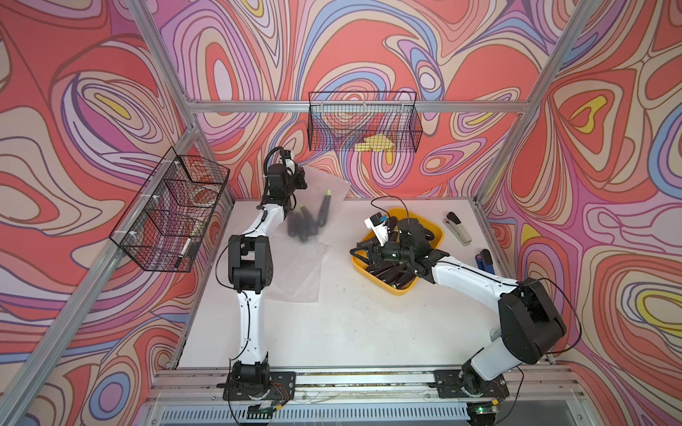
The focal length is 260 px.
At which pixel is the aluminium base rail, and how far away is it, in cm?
(169, 388), 75.8 cm
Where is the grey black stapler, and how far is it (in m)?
(451, 222), 1.104 m
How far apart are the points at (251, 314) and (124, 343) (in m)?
0.346
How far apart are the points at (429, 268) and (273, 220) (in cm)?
42.9
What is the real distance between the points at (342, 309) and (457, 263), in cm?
45.2
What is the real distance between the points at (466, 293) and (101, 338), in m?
0.836
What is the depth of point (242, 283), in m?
0.621
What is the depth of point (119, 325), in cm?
65.1
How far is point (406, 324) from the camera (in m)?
0.864
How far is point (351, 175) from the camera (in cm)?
117.2
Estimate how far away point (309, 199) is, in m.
1.118
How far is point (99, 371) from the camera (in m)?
0.593
